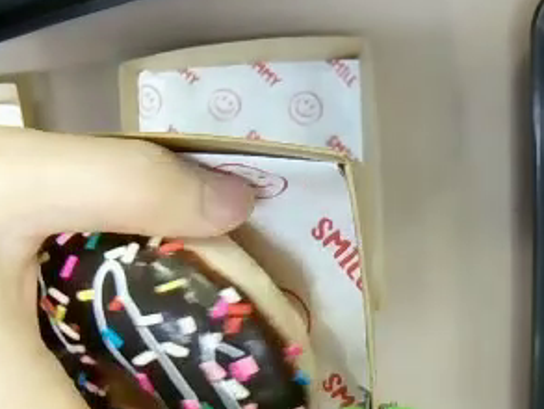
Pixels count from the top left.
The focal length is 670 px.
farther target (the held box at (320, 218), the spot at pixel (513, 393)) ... the spot at pixel (513, 393)
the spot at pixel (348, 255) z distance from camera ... 6 in
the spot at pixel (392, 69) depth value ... 14 in
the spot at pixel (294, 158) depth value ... 6 in
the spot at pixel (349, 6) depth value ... 14 in
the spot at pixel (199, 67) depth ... 14 in
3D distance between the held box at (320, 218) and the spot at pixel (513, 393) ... 11 in
